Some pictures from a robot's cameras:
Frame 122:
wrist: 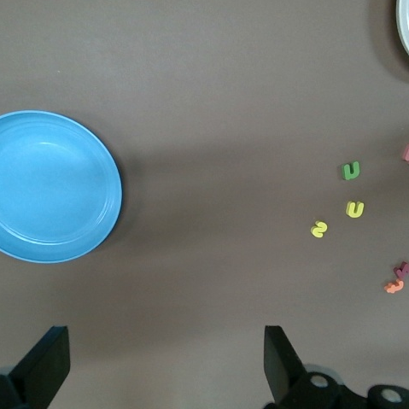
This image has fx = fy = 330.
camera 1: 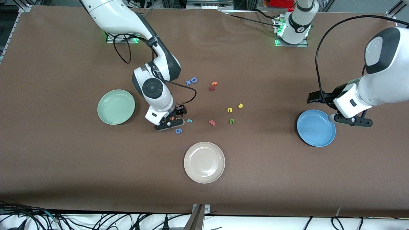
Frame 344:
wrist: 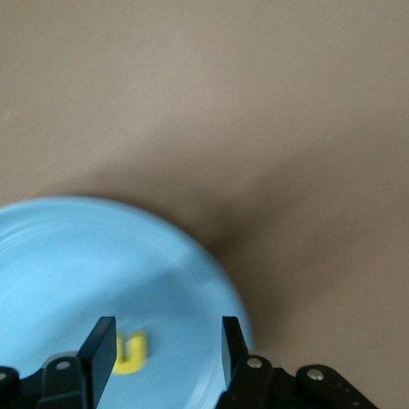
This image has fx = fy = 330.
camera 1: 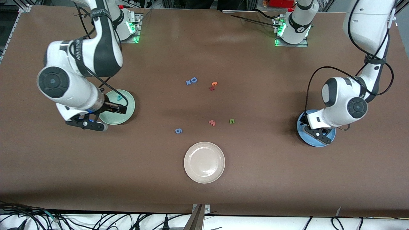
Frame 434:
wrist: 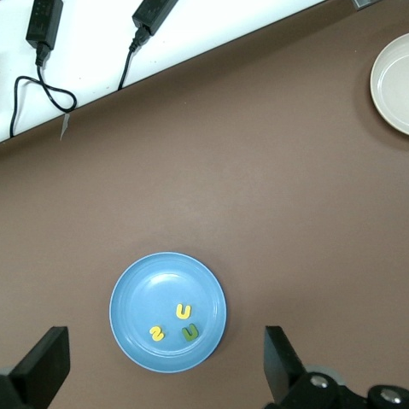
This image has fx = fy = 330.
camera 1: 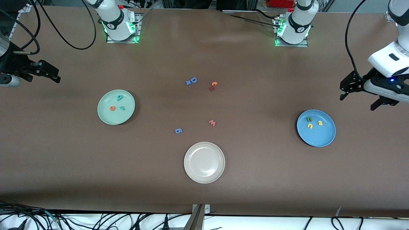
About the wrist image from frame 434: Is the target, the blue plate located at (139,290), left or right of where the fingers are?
left
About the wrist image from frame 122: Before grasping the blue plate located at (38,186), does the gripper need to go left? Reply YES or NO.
YES
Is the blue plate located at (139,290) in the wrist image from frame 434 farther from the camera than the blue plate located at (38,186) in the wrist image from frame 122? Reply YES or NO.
YES
